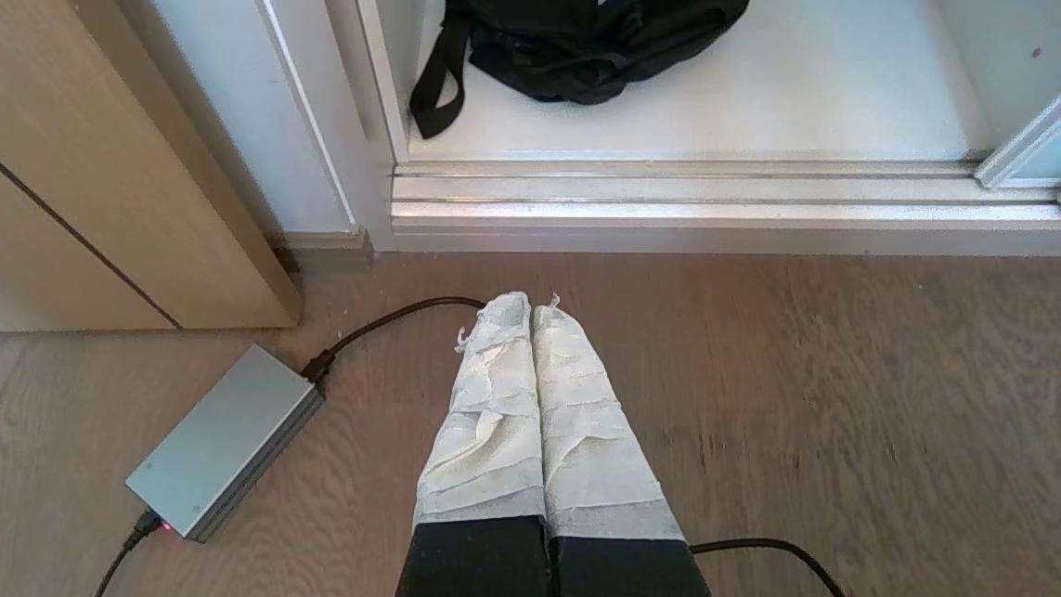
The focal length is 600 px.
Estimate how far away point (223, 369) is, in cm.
80.2
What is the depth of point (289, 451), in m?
0.749
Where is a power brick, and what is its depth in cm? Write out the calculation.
Pixel: (225, 441)
Edge pixels: (159, 518), (294, 371)
Apparent size = sqrt((294 - 159)^2 + (518 - 371)^2) = 200 px
Actual size: about 22.0 cm
Distance = focal length * actual size / apparent size = 600 * 22.0 / 200 = 66.0 cm
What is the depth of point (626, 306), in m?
0.811
